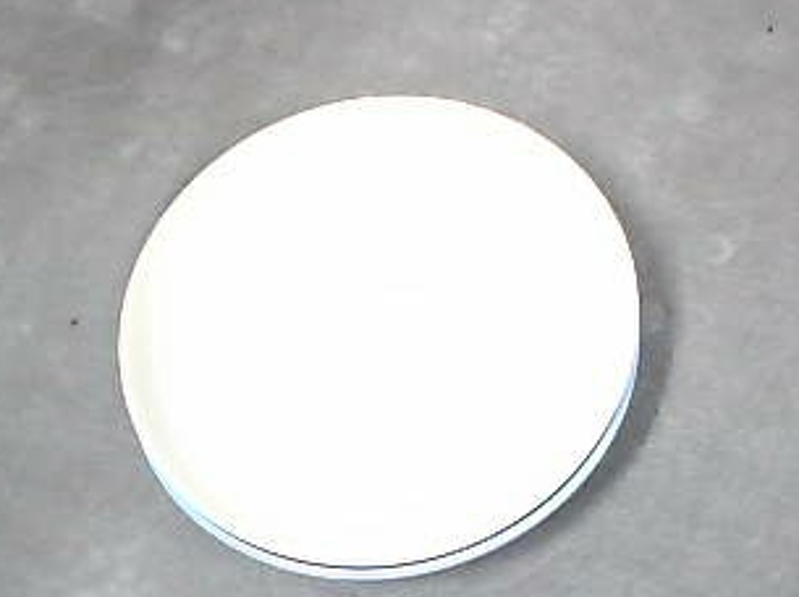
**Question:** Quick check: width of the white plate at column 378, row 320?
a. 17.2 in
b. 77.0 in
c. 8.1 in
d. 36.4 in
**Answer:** c.

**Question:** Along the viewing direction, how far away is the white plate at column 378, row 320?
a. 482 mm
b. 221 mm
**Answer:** a.

